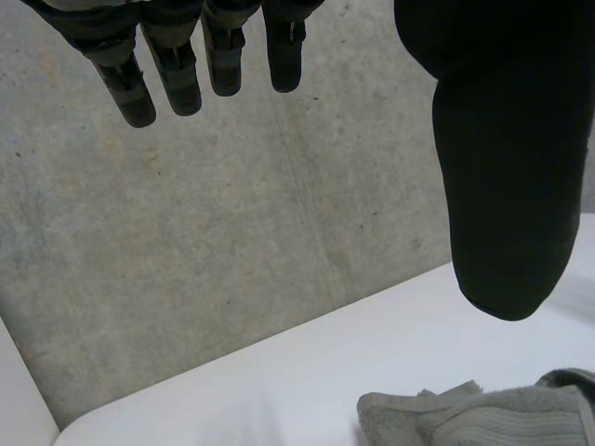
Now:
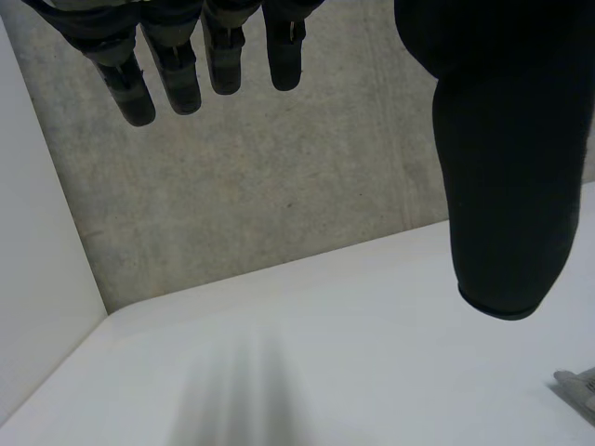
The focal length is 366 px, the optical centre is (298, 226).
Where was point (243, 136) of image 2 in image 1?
[179, 247]
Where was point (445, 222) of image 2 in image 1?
[368, 298]
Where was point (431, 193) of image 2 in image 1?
[354, 275]
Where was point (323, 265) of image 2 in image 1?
[262, 357]
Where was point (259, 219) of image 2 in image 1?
[202, 319]
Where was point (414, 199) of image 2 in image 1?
[339, 282]
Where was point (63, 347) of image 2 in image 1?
out of view
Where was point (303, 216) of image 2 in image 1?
[242, 310]
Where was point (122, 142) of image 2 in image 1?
[61, 267]
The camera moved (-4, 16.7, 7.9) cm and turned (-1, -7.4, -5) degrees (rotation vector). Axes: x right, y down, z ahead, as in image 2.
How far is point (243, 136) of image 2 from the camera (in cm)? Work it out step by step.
Same point in image 1: (179, 247)
Lens distortion: small
With the camera's turn undone = (179, 247) rotated by (1, 7.4, 5) degrees = (228, 232)
Disparity in y = 232 − 136 = 96 px
Pixels from centre = 232 − 226 = 6 px
Depth = (focal length × move down − pixels from centre × move ahead) ÷ disparity = (366 × 16.7 − 6 × 7.9) ÷ 96 = (6112.2 − 47.4) ÷ 96 = 6064.8 ÷ 96 = 63.2 cm
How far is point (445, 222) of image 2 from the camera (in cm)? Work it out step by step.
Same point in image 1: (368, 298)
Lens distortion: small
With the camera's turn undone = (368, 298) rotated by (1, 7.4, 5) degrees = (412, 302)
Disparity in y = 302 − 222 = 80 px
Pixels from centre = 302 − 226 = 76 px
Depth = (focal length × move down − pixels from centre × move ahead) ÷ disparity = (366 × 16.7 − 76 × 7.9) ÷ 80 = (6112.2 − 600.4) ÷ 80 = 5511.8 ÷ 80 = 68.9 cm
